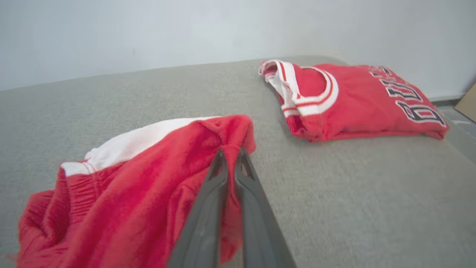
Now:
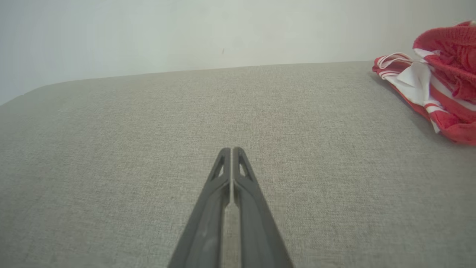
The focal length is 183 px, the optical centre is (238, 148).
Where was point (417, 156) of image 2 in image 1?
[272, 160]
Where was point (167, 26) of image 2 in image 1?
[59, 25]
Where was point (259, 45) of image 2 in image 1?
[170, 42]
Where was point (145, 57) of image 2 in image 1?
[39, 61]
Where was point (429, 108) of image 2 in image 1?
[285, 113]
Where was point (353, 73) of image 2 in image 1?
[246, 74]
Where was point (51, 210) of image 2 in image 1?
out of view
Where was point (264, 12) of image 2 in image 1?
[167, 8]
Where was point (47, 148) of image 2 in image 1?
out of view
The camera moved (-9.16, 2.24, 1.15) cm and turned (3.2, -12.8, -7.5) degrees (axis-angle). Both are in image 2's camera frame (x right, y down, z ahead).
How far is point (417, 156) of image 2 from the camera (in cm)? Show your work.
In image 1: (272, 160)
Lens distortion: too large to triangulate
Depth ~ 16.4 cm
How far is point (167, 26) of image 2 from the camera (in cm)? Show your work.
In image 1: (59, 25)
Lens distortion: too large to triangulate
Depth ~ 51.1 cm
